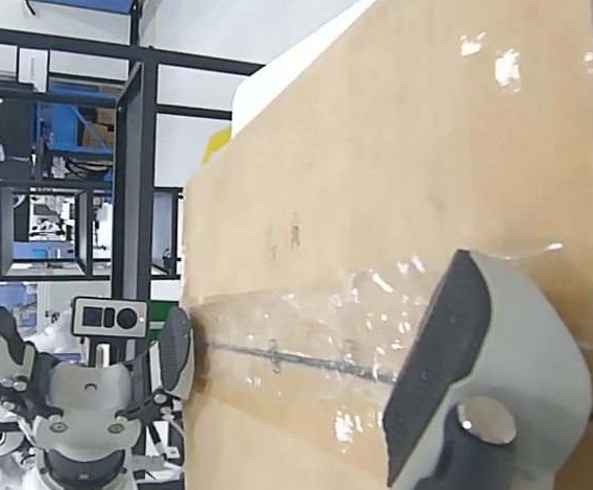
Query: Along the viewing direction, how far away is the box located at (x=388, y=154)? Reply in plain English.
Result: By my estimate, the box located at (x=388, y=154) is 0.165 metres from the camera.
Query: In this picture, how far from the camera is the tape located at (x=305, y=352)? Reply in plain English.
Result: Seen from the camera, the tape located at (x=305, y=352) lies at a depth of 0.214 metres.
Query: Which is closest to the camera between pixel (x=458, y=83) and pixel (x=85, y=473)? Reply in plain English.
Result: Of the two, pixel (x=458, y=83) and pixel (x=85, y=473), the one nearest the camera is pixel (x=458, y=83).
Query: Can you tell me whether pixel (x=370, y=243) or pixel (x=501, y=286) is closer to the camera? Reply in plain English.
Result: The nearer to the camera, of pixel (x=370, y=243) and pixel (x=501, y=286), is pixel (x=501, y=286).
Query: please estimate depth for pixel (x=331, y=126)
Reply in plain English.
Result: Pixel (x=331, y=126) is at a depth of 0.198 metres.
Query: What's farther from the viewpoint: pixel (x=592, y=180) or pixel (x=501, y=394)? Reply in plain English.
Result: Comparing how far pixel (x=592, y=180) and pixel (x=501, y=394) are from the camera, the farther is pixel (x=592, y=180).
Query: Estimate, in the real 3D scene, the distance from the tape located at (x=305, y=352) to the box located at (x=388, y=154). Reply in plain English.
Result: Measured point to point, the tape located at (x=305, y=352) and the box located at (x=388, y=154) are 0.093 metres apart.
